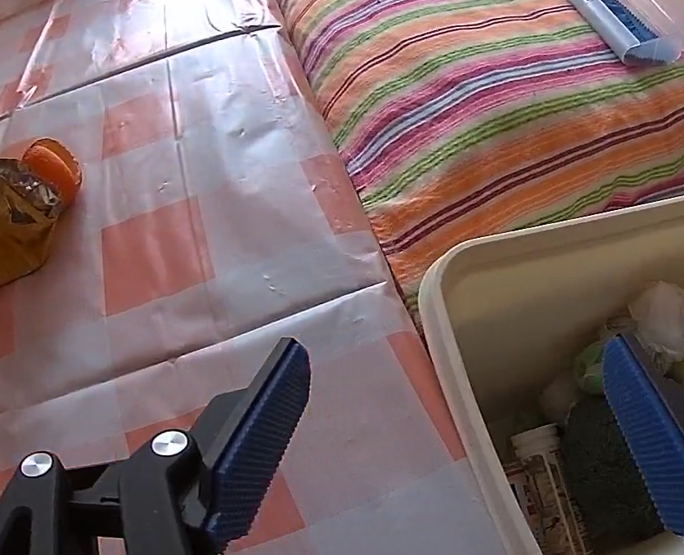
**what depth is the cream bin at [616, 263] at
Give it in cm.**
Roughly 22.9 centimetres.

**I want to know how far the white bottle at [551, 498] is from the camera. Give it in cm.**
Roughly 28.2 centimetres.

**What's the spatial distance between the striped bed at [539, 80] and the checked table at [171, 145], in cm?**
Roughly 22.8 centimetres.

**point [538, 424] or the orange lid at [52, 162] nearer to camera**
The orange lid at [52, 162].

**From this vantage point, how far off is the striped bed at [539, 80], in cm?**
Roughly 27.7 centimetres.

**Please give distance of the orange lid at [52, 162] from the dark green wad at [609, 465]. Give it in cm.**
Roughly 35.0 centimetres.

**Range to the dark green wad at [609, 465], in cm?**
Roughly 25.1 centimetres.

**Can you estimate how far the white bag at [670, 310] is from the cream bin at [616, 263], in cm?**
Roughly 4.6 centimetres.

